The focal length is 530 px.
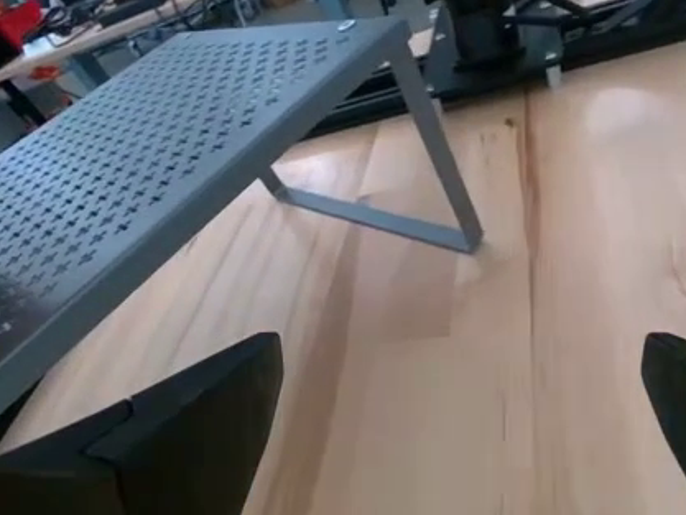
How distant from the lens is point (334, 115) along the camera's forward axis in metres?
0.53

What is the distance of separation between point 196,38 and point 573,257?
28.3 cm

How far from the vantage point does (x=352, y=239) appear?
404 mm

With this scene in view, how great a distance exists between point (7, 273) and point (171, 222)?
0.07 metres

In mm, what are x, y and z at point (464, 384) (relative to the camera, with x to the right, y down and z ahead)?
(64, 66, 272)

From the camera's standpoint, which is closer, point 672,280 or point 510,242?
point 672,280

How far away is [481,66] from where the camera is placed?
0.46 metres

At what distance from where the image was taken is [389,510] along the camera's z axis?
9.63 inches

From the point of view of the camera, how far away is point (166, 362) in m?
0.40

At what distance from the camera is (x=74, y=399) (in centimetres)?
41.8

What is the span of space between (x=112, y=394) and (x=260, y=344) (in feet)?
1.13

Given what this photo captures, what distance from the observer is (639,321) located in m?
0.25

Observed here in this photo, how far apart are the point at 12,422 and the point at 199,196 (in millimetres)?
332

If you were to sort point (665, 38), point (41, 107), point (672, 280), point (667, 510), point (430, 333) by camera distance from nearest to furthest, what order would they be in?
1. point (667, 510)
2. point (672, 280)
3. point (430, 333)
4. point (665, 38)
5. point (41, 107)

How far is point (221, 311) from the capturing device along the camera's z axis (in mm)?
413

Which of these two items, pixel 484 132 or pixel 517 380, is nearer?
pixel 517 380

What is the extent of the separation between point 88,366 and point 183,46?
0.25 meters

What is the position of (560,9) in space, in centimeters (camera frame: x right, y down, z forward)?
(19.2, -22.1, 45.3)

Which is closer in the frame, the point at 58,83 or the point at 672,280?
the point at 672,280

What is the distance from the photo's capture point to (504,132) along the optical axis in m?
0.41

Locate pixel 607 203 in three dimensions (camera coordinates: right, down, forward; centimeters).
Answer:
(16.6, -3.4, 31.5)

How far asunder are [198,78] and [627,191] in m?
0.26

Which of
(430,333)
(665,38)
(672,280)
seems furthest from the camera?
(665,38)
